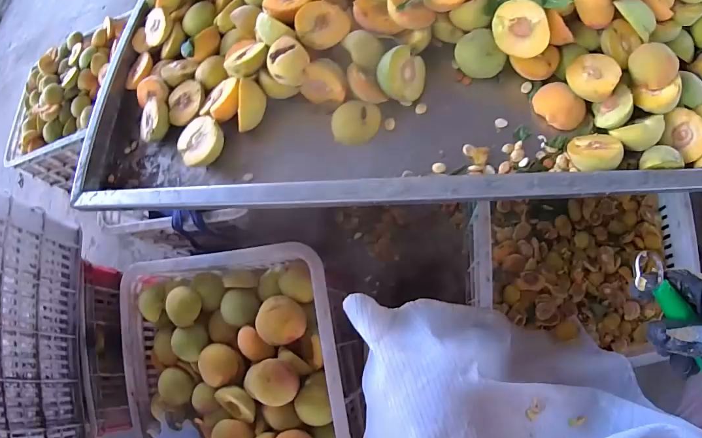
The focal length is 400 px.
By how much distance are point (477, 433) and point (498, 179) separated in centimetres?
24.5

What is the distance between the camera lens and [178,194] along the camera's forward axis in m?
0.433

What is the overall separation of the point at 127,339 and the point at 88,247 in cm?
63.6

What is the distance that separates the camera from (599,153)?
1.161ft

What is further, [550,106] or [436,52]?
[436,52]

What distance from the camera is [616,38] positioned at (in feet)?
1.194

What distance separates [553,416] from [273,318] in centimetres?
36.5

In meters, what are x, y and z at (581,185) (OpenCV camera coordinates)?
(0.223, -0.031, 0.345)

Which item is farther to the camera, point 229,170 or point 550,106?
point 229,170

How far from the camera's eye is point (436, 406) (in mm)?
315

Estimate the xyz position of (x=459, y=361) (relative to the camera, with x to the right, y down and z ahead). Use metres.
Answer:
(0.098, 0.135, 0.350)

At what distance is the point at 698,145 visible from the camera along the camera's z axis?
0.325 m

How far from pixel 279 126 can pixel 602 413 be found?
1.710 feet

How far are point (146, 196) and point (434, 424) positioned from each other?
0.400 metres

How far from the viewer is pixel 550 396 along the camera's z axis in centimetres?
35.8

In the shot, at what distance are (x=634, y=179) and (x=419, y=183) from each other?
22.5cm

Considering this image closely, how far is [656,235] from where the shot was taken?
52.4 centimetres

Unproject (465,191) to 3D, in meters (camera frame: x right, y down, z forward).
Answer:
(0.109, -0.026, 0.372)

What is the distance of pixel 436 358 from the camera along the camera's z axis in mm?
350

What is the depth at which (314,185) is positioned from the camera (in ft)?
1.317
